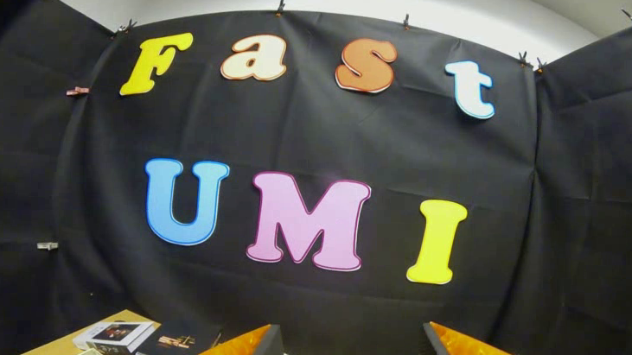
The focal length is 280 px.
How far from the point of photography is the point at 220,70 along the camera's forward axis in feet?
3.28

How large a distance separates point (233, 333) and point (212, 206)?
517mm

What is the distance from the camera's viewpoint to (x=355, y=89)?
969 mm

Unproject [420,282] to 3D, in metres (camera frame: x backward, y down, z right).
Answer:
(-0.843, 0.399, 0.347)

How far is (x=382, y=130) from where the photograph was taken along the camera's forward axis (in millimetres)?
934

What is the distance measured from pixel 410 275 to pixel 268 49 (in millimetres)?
1095

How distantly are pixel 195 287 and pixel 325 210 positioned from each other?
0.56m

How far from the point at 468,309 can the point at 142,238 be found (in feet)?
4.10

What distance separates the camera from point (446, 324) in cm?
81.0

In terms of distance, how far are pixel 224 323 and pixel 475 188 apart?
1.05 meters

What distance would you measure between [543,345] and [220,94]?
1.54m

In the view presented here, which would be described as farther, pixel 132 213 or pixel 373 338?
pixel 132 213

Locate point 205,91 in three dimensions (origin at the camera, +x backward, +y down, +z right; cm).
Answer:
(-98.4, -38.5, -42.6)

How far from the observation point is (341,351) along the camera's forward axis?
0.81m

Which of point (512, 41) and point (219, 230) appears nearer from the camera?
point (219, 230)

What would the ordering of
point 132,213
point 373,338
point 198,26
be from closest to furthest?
point 373,338, point 132,213, point 198,26

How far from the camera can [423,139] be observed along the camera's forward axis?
92.6 centimetres

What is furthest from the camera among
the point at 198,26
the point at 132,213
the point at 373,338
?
the point at 198,26

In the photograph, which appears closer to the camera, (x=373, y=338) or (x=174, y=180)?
(x=373, y=338)

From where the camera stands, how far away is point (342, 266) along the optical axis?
861 millimetres

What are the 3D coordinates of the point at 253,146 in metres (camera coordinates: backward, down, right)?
(-0.938, -0.123, -0.210)

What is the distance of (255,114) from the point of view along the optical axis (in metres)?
0.96

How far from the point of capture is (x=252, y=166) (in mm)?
927
